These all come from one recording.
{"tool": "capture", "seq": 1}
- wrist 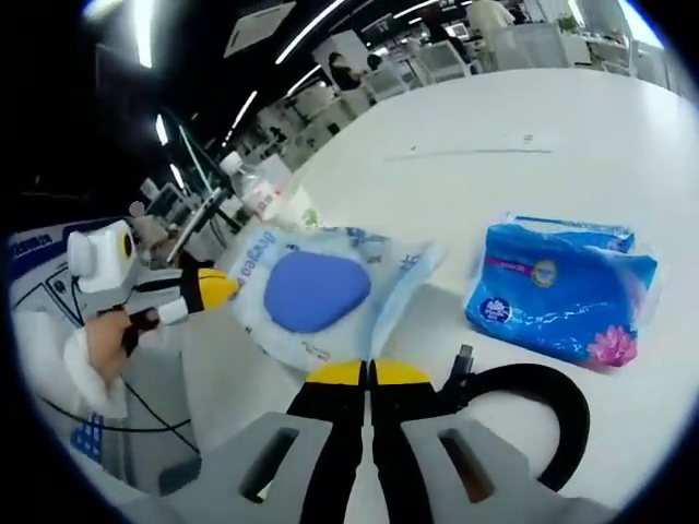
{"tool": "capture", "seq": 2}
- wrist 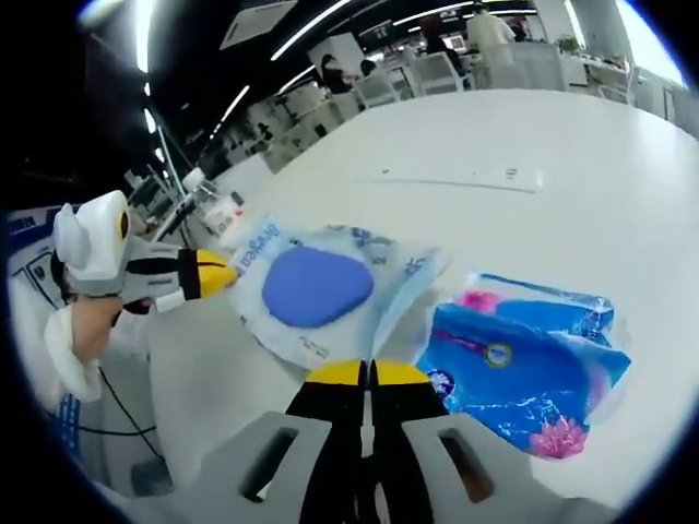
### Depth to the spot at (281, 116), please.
The camera is 416.1 centimeters from the spot at (281, 116).

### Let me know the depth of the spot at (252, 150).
The spot at (252, 150) sits about 425.6 centimeters away.

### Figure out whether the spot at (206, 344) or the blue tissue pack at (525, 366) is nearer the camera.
That's the blue tissue pack at (525, 366).

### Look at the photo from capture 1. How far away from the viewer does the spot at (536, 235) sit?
That's 11.5 centimeters.

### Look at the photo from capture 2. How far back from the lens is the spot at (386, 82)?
It's 215.1 centimeters away.

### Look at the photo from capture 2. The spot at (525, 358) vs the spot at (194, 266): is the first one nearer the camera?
Yep.

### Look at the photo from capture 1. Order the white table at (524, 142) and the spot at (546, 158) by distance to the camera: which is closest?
The nearer one is the spot at (546, 158).

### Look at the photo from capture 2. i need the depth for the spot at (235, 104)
About 360.2 centimeters.

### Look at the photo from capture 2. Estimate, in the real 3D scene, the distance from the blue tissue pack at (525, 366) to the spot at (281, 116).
Roughly 543.4 centimeters in a straight line.

